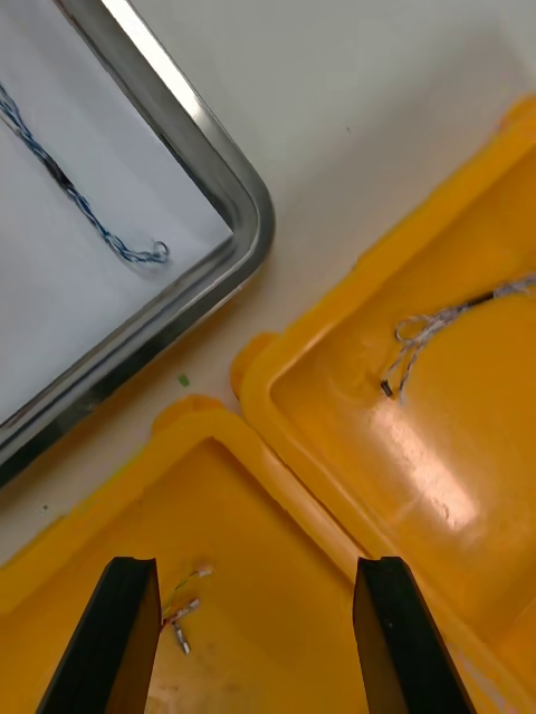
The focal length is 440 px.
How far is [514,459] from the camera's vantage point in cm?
33.1

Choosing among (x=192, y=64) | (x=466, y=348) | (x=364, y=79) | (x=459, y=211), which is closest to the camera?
(x=459, y=211)

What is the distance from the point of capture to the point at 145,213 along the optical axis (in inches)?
9.87

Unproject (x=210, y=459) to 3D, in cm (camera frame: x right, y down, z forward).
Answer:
(-3.0, 6.4, 27.7)

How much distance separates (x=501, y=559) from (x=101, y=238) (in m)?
0.371

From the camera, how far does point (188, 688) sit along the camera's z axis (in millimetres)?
291

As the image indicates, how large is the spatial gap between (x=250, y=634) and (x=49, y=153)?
1.062ft

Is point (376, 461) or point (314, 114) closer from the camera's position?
point (314, 114)

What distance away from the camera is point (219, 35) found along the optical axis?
0.823 ft

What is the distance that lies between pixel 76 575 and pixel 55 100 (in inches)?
10.73

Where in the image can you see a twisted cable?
(429,327)

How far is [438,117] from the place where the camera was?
0.288 meters

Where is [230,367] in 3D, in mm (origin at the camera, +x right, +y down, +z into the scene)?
(-17, 7, 274)

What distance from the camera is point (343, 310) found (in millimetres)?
217

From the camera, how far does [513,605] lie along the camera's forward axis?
0.345 meters

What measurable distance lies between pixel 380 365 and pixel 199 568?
0.178 metres

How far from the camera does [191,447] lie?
0.679ft

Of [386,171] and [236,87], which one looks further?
[386,171]
